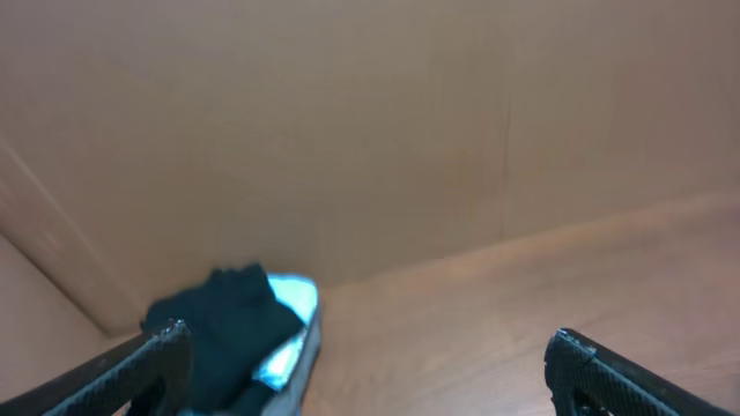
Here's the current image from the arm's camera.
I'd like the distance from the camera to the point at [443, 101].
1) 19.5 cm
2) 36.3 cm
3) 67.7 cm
3
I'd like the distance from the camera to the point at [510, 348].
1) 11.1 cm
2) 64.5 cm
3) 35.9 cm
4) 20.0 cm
2
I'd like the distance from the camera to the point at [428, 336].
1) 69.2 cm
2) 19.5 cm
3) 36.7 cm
1
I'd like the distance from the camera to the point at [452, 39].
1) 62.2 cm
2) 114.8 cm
1
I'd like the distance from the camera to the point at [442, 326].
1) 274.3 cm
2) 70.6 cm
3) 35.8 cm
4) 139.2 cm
2
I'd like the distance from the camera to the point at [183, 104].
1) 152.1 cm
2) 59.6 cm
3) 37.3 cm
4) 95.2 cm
2
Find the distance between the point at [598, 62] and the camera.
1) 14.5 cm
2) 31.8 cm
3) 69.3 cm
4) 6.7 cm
3
